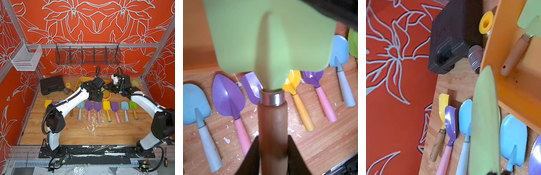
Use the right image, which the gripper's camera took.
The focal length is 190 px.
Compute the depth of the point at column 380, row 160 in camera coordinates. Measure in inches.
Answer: 30.0 in
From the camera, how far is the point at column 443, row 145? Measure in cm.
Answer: 63.3 cm
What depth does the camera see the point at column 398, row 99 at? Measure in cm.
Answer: 76.8 cm
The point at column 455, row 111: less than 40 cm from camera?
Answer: No
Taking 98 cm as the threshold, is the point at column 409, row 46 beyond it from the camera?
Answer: No
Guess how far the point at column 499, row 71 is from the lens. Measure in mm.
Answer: 398 mm
